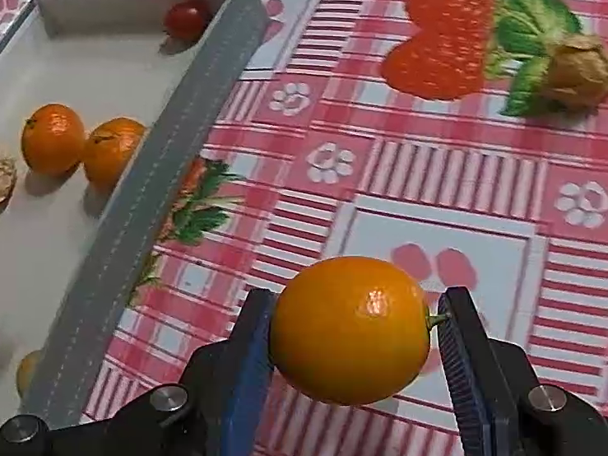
For it to be horizontally centred in the picture, the dull brown fruit seen at (x=583, y=74) would have to travel to the left.
Taking the round yellow-brown fruit seen at (x=350, y=327) as reference, the dull brown fruit seen at (x=583, y=74) appears on the right side in the photo.
toward the dull brown fruit seen at (x=583, y=74), the camera-relative depth direction for the round yellow-brown fruit seen at (x=350, y=327): farther
The way the round yellow-brown fruit seen at (x=350, y=327) must go, vertically in the frame, to land at the dull brown fruit seen at (x=583, y=74) is up.
